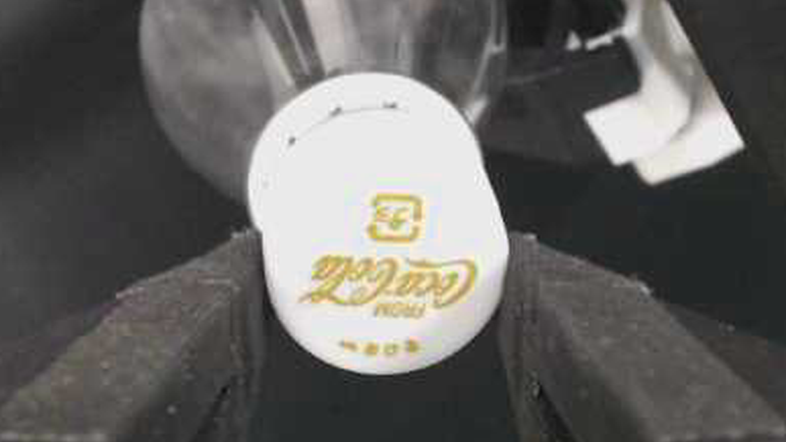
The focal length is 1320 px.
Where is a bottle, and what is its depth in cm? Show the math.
Pixel: (324, 13)
Opposite edges: (205, 175), (502, 26)
Apparent size = sqrt((502 - 205)^2 + (175 - 26)^2) = 332 px
Physical size: about 5.9 cm
Distance = focal length * physical size / apparent size = 1320 * 5.9 / 332 = 23.5 cm
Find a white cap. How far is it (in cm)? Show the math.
Pixel: (373, 206)
Opposite edges: (345, 75), (411, 369)
Apparent size = sqrt((411 - 345)^2 + (369 - 75)^2) = 301 px
Physical size: about 3.9 cm
Distance = focal length * physical size / apparent size = 1320 * 3.9 / 301 = 17.1 cm
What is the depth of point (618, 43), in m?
0.253
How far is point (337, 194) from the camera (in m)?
0.155
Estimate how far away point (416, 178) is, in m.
0.154
